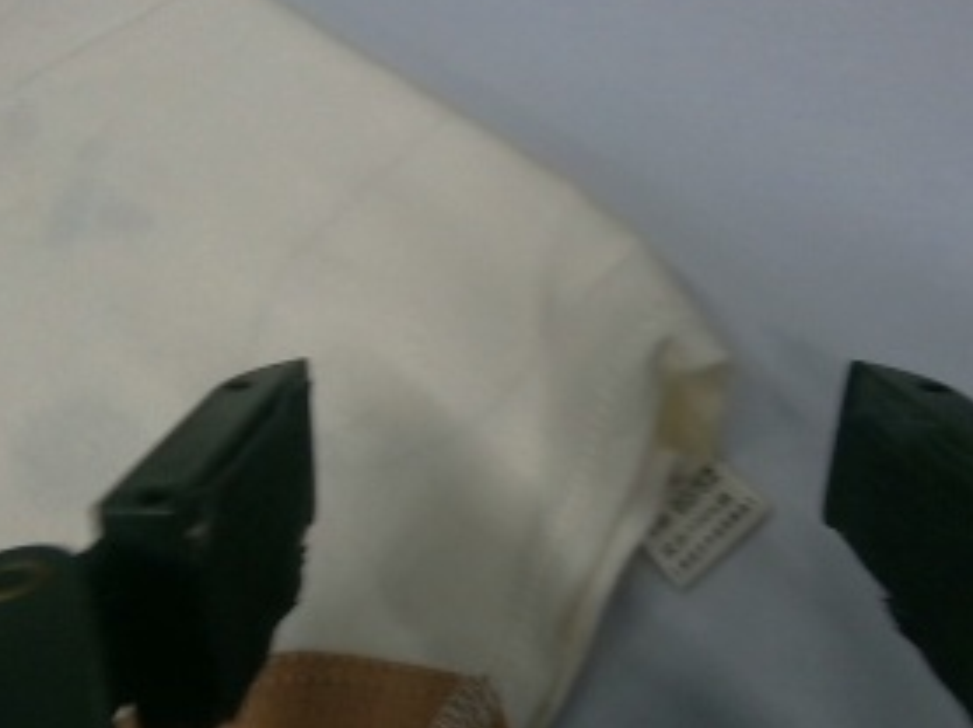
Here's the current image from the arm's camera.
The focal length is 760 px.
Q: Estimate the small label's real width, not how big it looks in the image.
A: roughly 0.011 m
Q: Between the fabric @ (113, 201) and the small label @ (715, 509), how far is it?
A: About 0.129 m, straight-line.
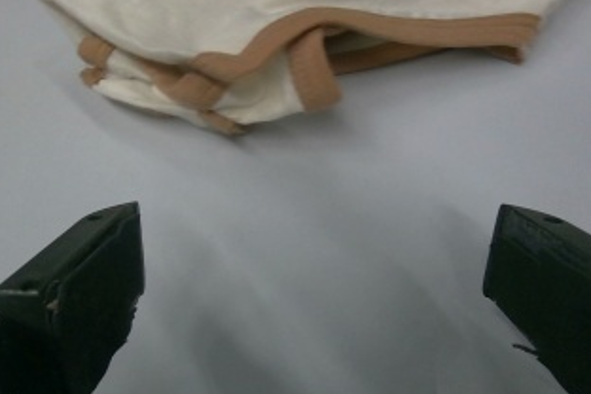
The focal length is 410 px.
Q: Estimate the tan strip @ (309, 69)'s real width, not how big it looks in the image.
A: roughly 0.011 m
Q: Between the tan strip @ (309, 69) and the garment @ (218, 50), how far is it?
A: About 0.029 m, straight-line.
